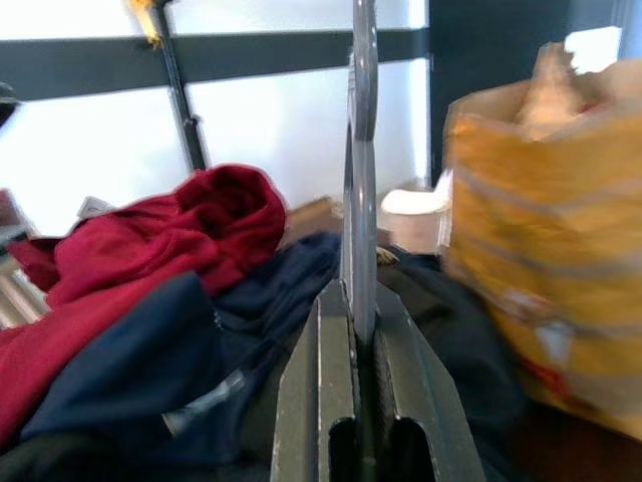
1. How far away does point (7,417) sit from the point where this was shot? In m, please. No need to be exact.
~0.18m
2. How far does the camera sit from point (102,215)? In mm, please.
~322mm
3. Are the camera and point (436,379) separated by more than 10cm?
nope
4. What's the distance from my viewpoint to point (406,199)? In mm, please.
~611mm
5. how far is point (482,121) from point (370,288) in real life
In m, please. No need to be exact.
~0.23m
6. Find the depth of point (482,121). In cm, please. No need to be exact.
~27cm
